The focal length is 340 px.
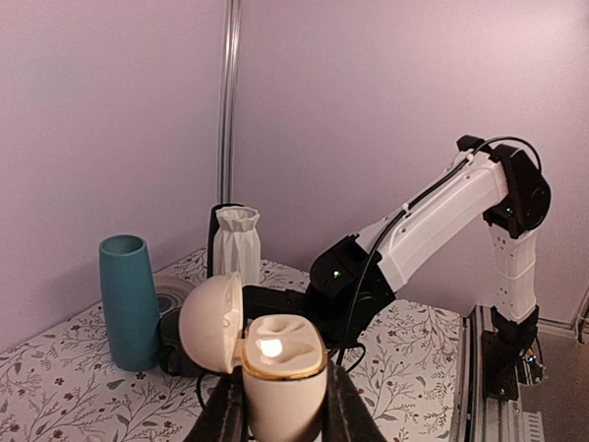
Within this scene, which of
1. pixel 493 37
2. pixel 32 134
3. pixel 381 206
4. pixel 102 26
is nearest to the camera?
pixel 32 134

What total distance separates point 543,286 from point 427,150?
44.1 cm

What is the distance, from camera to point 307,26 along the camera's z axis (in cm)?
72.9

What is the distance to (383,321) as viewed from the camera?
0.676 m

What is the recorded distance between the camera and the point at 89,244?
1.922ft

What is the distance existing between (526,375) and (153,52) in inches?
39.28

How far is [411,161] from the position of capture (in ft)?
2.368

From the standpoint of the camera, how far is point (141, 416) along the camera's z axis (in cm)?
39.1

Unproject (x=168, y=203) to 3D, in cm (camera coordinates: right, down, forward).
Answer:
(-30.7, -4.2, 77.8)

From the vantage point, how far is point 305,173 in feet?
2.777

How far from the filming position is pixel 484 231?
685 millimetres

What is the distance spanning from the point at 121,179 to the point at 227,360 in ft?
2.172

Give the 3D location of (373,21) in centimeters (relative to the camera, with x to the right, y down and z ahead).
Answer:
(18.3, -45.4, 65.9)

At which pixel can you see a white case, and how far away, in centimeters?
[285, 377], 7.2 centimeters

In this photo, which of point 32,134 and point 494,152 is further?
point 32,134

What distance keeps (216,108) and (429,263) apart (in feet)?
2.236

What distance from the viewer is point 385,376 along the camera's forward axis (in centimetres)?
52.1

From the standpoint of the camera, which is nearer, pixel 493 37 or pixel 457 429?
pixel 457 429
